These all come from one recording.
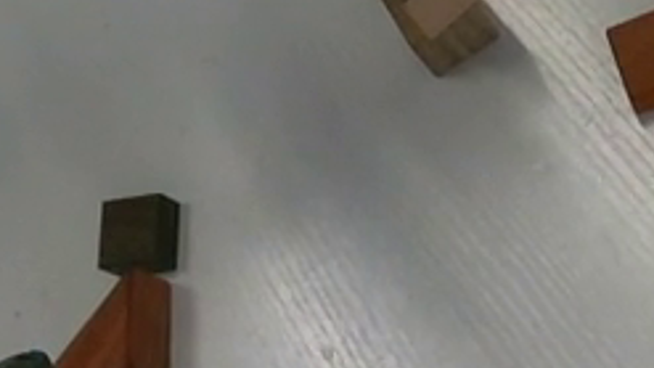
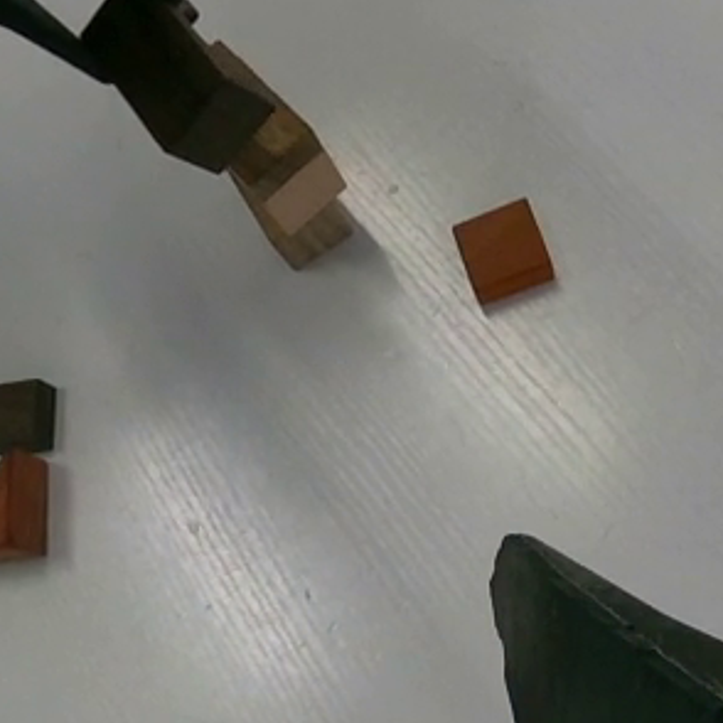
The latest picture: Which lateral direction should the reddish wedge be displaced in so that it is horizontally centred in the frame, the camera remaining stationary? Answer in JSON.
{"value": "right"}
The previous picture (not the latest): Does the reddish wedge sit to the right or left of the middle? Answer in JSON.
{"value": "left"}
